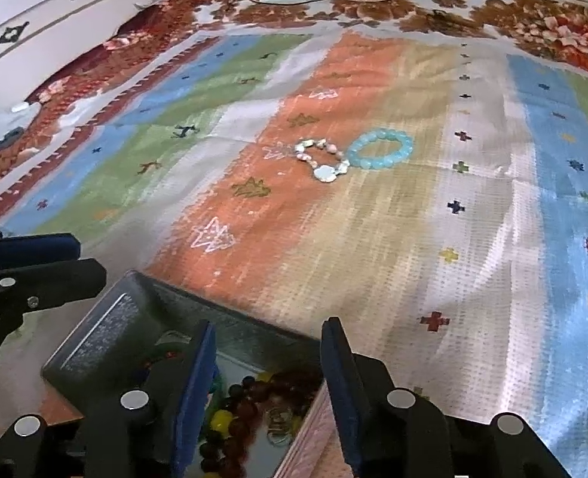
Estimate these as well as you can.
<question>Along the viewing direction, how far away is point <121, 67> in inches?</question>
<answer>about 28.0 inches</answer>
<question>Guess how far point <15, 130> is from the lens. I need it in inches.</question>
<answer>about 22.0 inches</answer>
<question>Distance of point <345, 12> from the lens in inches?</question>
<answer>about 29.0 inches</answer>
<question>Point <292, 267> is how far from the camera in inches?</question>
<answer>about 10.9 inches</answer>
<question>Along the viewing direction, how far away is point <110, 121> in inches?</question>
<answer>about 20.5 inches</answer>
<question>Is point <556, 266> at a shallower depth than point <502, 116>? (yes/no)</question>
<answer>yes</answer>
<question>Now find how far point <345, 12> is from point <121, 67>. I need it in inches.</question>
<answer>about 21.0 inches</answer>
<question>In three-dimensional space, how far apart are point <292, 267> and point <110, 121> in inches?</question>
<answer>about 17.2 inches</answer>
